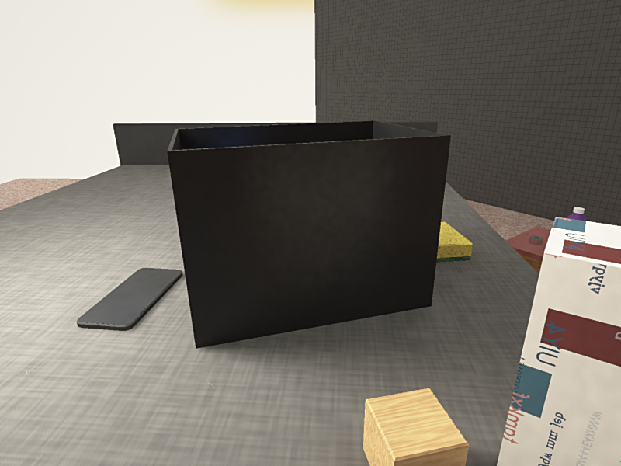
If you measured straight from the cube @ [411, 432] to the phone @ [130, 300] with a ruler, what would you get?
Answer:
roughly 16 in
If you measured straight from point [268, 234] to point [542, 398] with a ruler, what would you get?
Answer:
roughly 11 in
If you measured straight from point [439, 272] to point [182, 302] with a ruler, what would you get?
Answer:
roughly 15 in
If you measured straight from point [342, 316] to point [607, 446] with a ruler, what would you get?
Answer:
roughly 11 in
From the camera, how far is the phone @ [130, 300]?
Answer:
roughly 21 in
